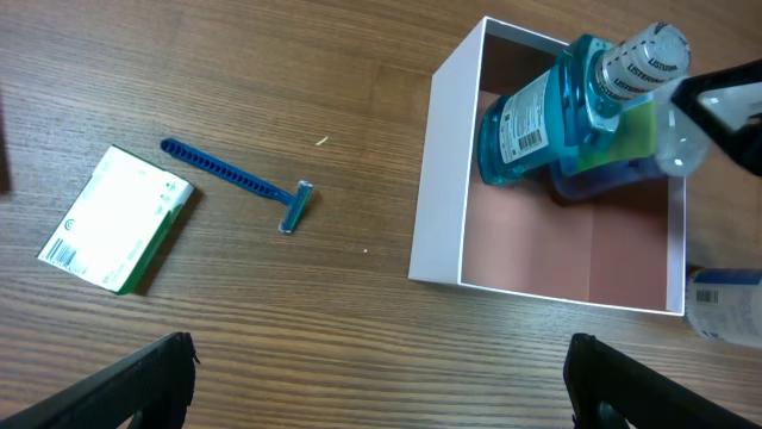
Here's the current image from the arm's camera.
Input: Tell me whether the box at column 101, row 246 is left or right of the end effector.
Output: For the box at column 101, row 246, it's left.
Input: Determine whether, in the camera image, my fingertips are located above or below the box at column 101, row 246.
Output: The fingertips appear below the box at column 101, row 246 in the camera image.
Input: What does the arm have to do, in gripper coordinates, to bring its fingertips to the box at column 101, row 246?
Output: It's 0.182 m left, 0.056 m down and 0.145 m forward.
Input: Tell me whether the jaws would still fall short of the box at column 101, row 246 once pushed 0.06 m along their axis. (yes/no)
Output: yes
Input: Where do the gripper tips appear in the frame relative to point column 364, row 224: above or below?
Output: The gripper tips appear below point column 364, row 224 in the frame.
